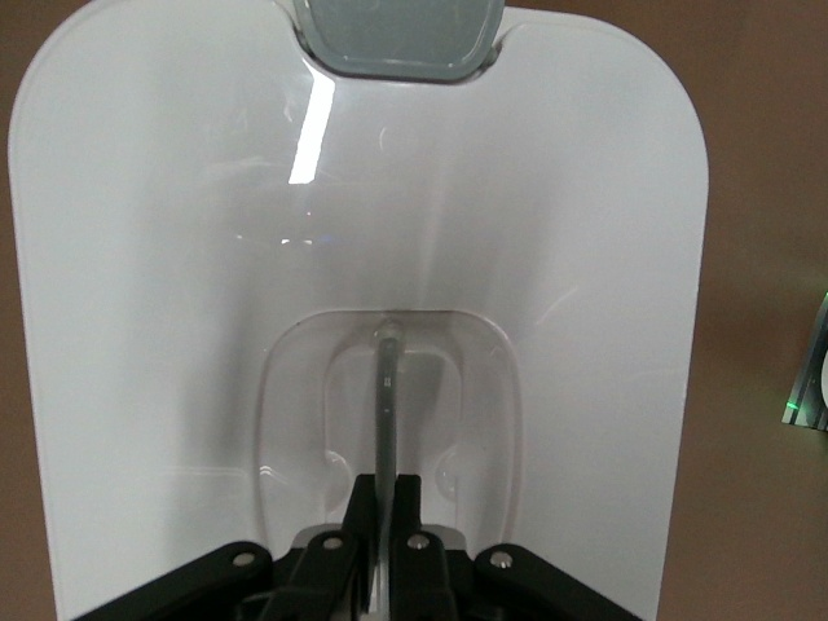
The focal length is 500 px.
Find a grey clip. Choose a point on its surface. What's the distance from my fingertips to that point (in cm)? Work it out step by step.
Where the fingertips would meet: at (386, 505), depth ≈ 16.4 cm
Grey clip: at (396, 31), depth ≈ 17.5 cm
Ahead = object depth - fingertip depth = 17.5 - 16.4 = 1.1 cm
Right of the fingertips ≈ 0.3 cm
Down from the fingertips ≈ -16.2 cm
Straight-line distance = sqrt(ahead^2 + right^2 + down^2) = sqrt(1.1^2 + 0.3^2 + (-16.2)^2) = 16.2 cm
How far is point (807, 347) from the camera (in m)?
0.512
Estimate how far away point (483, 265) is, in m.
0.205
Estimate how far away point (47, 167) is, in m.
0.171
